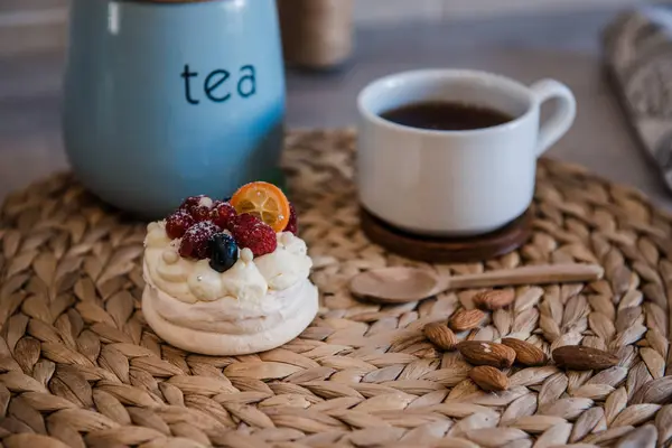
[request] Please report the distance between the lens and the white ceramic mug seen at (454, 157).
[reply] approx. 0.692 metres
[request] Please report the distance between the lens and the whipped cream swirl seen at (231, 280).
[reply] approx. 0.621 metres
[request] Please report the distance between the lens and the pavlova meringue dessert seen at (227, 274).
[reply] approx. 0.623 metres
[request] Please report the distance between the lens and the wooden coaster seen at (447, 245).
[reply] approx. 0.715 metres
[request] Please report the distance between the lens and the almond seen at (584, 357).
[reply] approx. 0.627 metres
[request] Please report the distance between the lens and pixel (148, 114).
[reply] approx. 0.704 metres
